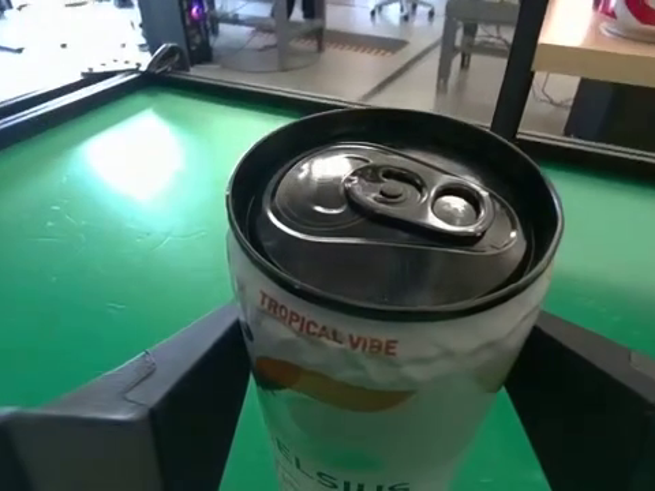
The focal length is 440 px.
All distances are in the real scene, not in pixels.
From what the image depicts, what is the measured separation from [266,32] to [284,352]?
3.655 m

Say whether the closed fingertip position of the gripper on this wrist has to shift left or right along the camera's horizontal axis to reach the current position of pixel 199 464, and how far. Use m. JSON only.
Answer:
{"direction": "left", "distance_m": 0.036}

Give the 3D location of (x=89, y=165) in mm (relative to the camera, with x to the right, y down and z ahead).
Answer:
(-218, -73, 413)

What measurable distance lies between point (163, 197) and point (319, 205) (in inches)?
12.61

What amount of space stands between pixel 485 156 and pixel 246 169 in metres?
0.050

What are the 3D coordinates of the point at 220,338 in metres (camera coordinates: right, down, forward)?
(-0.019, 0.017, 0.082)

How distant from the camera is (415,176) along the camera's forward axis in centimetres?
8.7

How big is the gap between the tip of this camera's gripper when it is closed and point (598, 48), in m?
0.155

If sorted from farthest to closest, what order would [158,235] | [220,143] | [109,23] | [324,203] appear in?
[109,23] > [220,143] > [158,235] > [324,203]

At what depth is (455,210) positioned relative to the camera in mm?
81

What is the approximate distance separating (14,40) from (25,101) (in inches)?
141.11

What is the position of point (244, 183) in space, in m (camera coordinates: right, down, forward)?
(-0.016, -0.012, 0.086)

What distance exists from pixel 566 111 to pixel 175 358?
8.827 feet

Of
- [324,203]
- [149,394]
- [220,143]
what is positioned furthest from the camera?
[220,143]

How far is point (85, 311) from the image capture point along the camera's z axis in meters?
0.270

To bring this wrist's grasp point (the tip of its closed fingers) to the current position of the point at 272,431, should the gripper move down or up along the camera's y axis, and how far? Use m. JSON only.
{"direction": "down", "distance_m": 0.023}

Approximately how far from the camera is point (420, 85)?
2.708 meters

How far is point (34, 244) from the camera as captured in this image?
0.320 metres

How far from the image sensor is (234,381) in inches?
3.53

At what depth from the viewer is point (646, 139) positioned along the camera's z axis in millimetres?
1968

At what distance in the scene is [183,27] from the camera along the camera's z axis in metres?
2.856

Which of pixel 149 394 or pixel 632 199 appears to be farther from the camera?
pixel 632 199

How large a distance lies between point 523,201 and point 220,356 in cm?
6.5

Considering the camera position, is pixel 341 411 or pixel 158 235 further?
pixel 158 235

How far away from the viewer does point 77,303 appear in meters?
0.275

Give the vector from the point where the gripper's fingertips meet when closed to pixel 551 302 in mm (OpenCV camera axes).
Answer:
(127, 17, 164)
